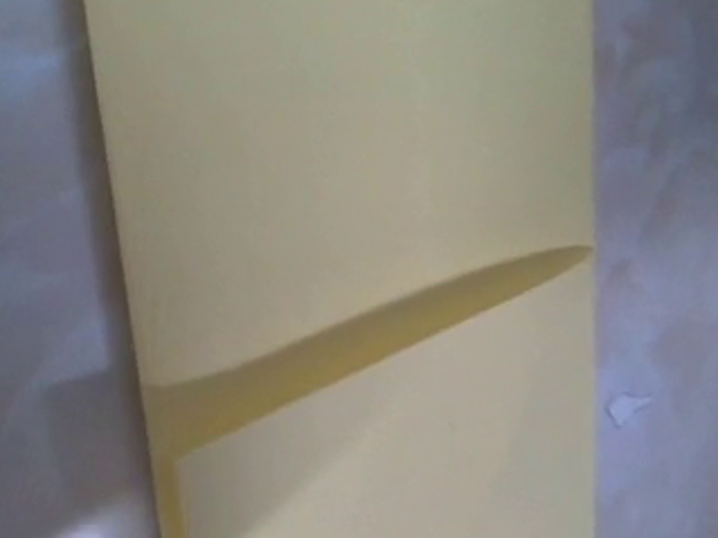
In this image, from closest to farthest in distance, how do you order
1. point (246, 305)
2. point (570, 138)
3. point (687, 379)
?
point (246, 305), point (570, 138), point (687, 379)

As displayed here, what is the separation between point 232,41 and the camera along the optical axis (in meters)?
0.115

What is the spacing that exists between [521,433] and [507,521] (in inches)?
0.65

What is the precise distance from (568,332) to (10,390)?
10.6cm

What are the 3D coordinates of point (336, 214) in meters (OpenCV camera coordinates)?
(-0.003, -0.007, 0.129)

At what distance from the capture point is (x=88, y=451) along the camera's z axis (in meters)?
0.105

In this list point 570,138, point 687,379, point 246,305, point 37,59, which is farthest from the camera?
point 687,379

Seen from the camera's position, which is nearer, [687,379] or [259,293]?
[259,293]

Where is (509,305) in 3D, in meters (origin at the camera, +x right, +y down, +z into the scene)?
(0.026, 0.007, 0.156)

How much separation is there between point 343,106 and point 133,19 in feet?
0.110

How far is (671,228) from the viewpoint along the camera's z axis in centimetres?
18.9

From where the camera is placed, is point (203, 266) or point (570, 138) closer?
point (203, 266)

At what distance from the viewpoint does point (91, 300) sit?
0.342 feet

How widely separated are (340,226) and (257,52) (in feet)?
0.088

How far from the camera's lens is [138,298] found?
0.355 ft

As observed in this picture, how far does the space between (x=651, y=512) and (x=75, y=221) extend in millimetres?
148

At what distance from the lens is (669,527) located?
20.2 centimetres

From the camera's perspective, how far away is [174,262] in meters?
0.111

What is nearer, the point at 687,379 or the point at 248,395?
the point at 248,395

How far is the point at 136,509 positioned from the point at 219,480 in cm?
1.3

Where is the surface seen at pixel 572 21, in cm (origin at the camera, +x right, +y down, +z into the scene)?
(3.7, -4.2, 16.1)

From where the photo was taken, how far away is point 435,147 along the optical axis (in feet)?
0.462

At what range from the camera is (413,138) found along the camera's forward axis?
0.451 feet
